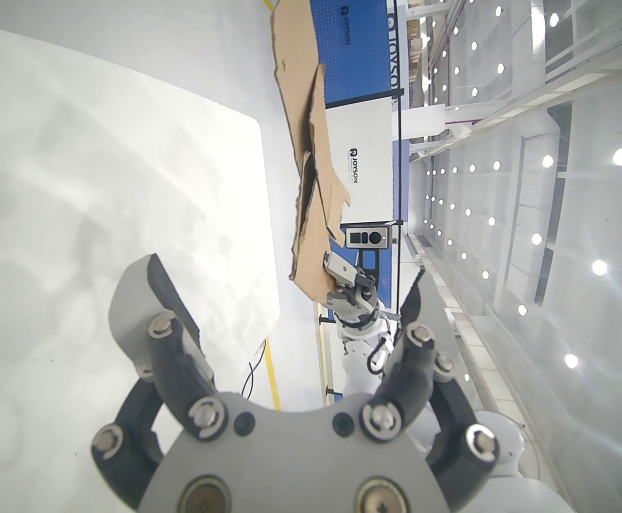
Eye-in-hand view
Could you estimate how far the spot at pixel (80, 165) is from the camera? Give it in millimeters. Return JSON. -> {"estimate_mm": 235}
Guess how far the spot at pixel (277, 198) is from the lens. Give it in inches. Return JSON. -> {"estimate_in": 87.2}
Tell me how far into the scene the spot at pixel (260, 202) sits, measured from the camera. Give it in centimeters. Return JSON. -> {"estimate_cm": 63.0}
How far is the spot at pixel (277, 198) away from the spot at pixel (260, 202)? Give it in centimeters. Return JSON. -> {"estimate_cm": 164.4}
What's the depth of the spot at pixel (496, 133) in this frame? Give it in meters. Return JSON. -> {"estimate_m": 4.829}
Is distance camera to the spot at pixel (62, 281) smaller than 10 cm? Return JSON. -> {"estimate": false}
